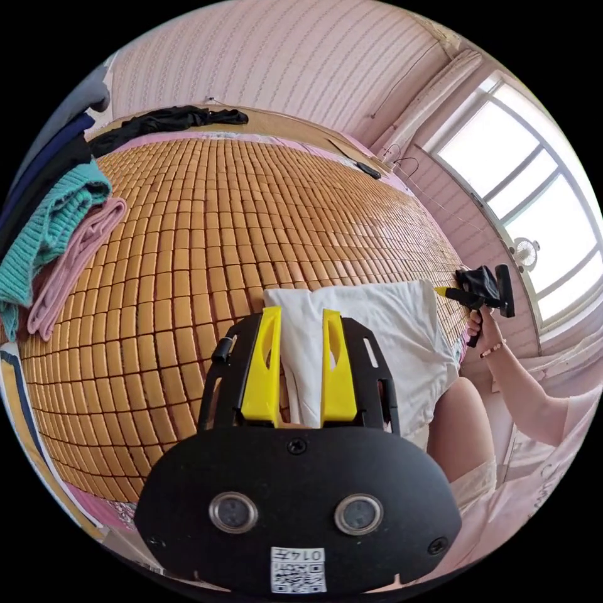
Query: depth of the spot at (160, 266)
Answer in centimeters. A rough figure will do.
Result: approximately 20 centimetres
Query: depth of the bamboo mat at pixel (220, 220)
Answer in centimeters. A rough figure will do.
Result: approximately 28 centimetres
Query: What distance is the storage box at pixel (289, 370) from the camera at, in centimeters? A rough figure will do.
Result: not found
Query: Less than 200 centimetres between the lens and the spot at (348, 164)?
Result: yes
